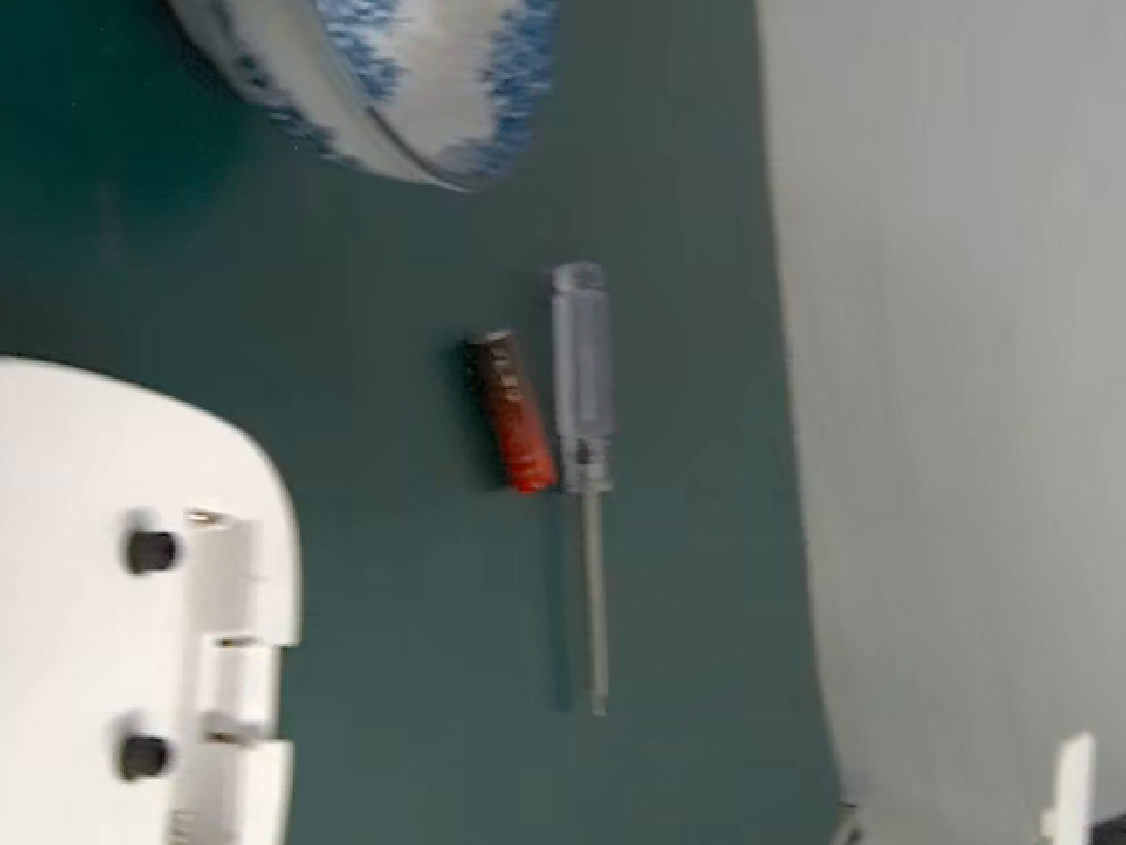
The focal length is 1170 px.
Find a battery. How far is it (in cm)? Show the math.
Location: (508, 414)
Opposite edges: (486, 333), (537, 493)
Apparent span = √((537 - 486)² + (493 - 333)²) = 168 px
Physical span ≈ 4.8 cm
Depth = focal length · physical span / apparent span = 1170 · 4.8 / 168 = 33.4 cm
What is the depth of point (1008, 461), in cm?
65.6
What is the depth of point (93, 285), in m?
0.224
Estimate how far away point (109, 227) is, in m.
0.228
